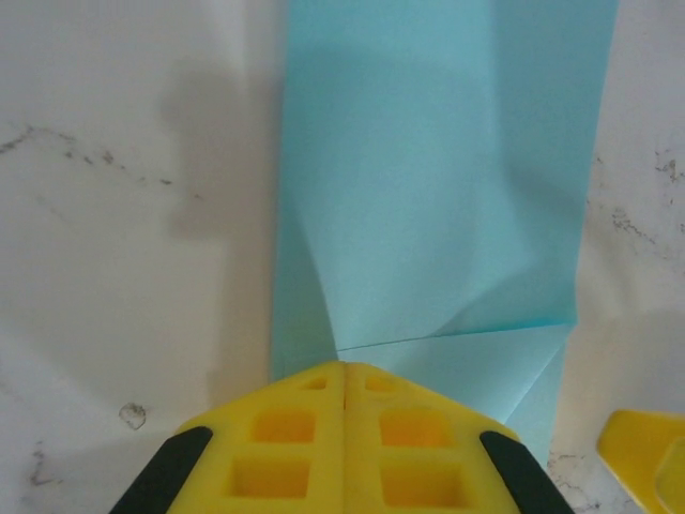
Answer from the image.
For this image, is the spot at pixel column 299, row 25 less than 100 millimetres away from the camera? (Y/N) Y
how far away is the spot at pixel column 615, row 269 from the camera in this shot
I need it in mm. Roughly is fine. Number only. 140
Give the 3D distance separating the spot at pixel column 278, row 359 and the spot at pixel column 412, row 410. I need it in mm. Roughly is fine. Number only. 30
Of the spot at pixel column 412, row 410 and the spot at pixel column 404, row 186, which is a longer way from the camera? spot at pixel column 404, row 186
I want to know how far the spot at pixel column 337, row 138 is from the camera. I need it in mm. Roughly is fine. Number only. 84
Distance, the spot at pixel column 118, row 477 to the spot at pixel column 299, row 25 (mm)? Roughly is fine. Number only. 88
please estimate depth for the spot at pixel column 118, row 477
I need it in mm. Roughly is fine. Number only. 74
